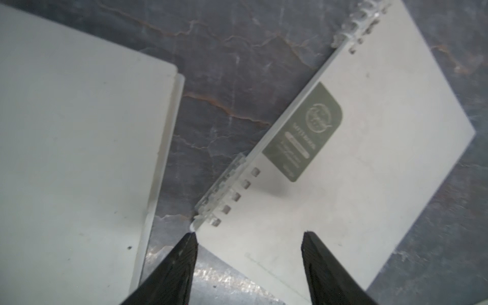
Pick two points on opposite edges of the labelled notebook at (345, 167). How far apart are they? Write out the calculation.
True size ≈ 22.7 cm
Edges: (253, 281), (434, 59)
Size in the image = √((434 − 253)² + (281 − 59)²) = 286 px
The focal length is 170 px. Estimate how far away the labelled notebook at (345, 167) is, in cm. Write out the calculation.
Depth = focal length × true size / size in the image = 170 × 22.7 / 286 = 13.5 cm
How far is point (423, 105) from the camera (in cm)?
14.6
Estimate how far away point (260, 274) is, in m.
0.13
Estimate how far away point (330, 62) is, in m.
0.13
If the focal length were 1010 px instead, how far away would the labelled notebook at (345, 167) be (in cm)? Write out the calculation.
Depth = focal length × true size / size in the image = 1010 × 22.7 / 286 = 80.2 cm
